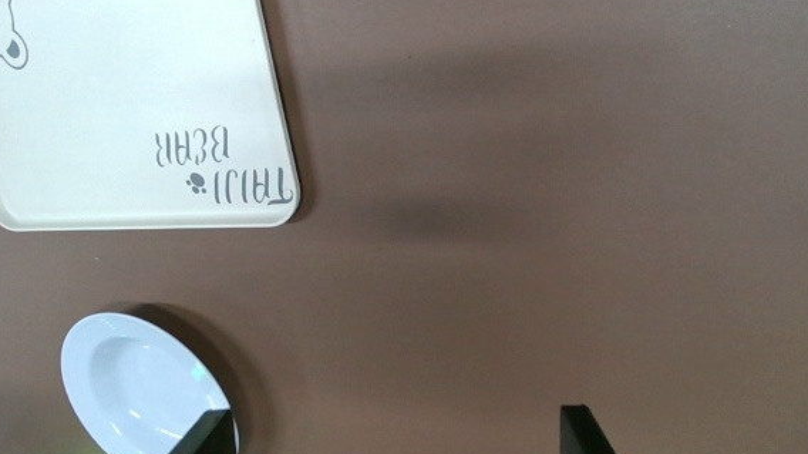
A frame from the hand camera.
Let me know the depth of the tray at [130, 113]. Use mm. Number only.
473
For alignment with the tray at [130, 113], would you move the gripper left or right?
left
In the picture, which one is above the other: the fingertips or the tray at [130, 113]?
the tray at [130, 113]
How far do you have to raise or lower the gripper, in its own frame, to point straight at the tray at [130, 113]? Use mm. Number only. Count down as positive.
-111
